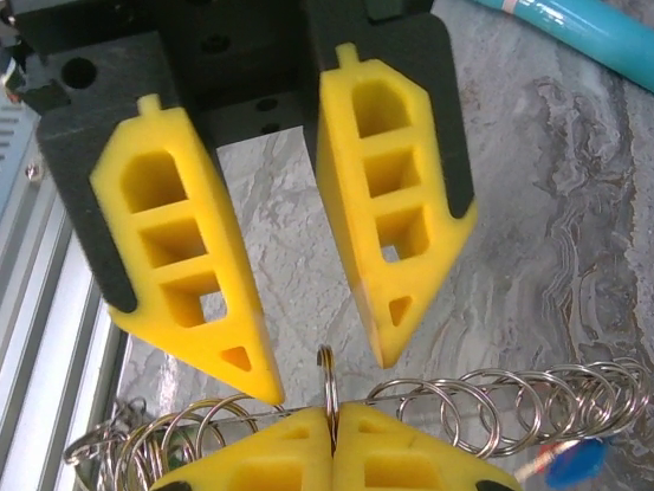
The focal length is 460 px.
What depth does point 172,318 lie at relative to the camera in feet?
0.288

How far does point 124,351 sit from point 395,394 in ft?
0.516

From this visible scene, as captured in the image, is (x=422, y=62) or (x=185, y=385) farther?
(x=185, y=385)

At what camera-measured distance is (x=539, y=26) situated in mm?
358

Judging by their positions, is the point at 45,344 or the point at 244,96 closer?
the point at 244,96

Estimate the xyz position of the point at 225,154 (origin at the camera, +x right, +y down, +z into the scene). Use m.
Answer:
(-0.071, -0.063, 0.323)

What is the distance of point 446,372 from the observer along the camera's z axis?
10.21 inches

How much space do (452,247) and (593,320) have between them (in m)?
0.226

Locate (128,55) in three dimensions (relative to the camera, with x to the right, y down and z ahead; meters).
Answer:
(-0.037, -0.035, 0.085)

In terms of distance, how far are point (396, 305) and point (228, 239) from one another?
1.46 inches

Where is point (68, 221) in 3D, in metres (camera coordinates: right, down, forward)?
(-0.170, -0.015, 0.302)

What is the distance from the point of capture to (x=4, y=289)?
281mm

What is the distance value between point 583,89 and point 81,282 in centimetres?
37.8

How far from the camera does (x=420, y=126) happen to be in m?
0.090

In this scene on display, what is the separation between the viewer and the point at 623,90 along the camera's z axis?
0.347 m

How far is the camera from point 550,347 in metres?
0.265

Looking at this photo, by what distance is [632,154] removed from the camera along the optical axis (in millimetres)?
322

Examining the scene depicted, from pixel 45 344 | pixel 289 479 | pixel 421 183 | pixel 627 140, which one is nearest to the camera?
pixel 289 479

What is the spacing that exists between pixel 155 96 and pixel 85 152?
0.016 metres

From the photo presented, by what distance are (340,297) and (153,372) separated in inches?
4.55

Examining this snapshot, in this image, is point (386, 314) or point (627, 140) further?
point (627, 140)

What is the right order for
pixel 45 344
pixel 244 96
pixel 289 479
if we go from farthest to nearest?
pixel 45 344, pixel 244 96, pixel 289 479

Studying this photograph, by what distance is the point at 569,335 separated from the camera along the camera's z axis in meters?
0.268
